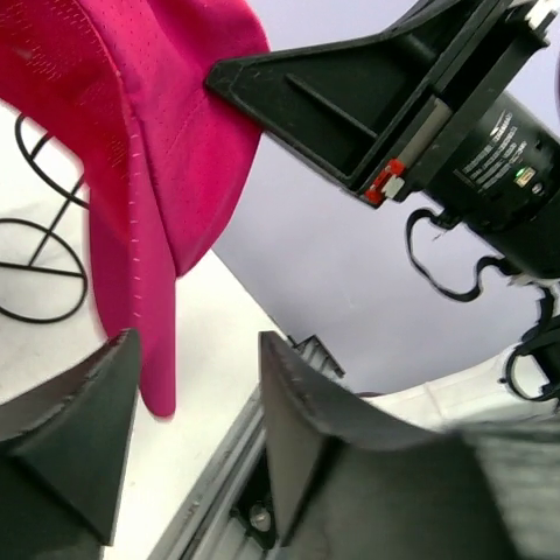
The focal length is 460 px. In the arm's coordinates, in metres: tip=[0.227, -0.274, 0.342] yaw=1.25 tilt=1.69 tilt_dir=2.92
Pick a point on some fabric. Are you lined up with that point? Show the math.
Fabric: pixel (106, 72)
Spot straight below the gripper: left of the image
Gap right in the image ≈ -0.065 m (as if seen from straight overhead; perspective puts the point's pixel right of the landing spot)
Gap up in the image ≈ 0.060 m
Image right, in the arm's axes = (cos(yaw), sin(yaw)) = (cos(1.25), sin(1.25)) = (0.315, 0.949)
Image up, in the arm's axes = (-sin(yaw), cos(yaw)) = (-0.949, 0.315)
Move = gap right * image right + gap up * image up = -0.065 * (0.315, 0.949) + 0.060 * (-0.949, 0.315) = (-0.077, -0.043) m
New position = tip + move = (0.227, -0.274) + (-0.077, -0.043) = (0.150, -0.317) m
Length of the move = sqrt((-0.077)^2 + (-0.043)^2) = 0.088 m
Lined up (within 0.02 m)? 0.088 >= 0.02, so no
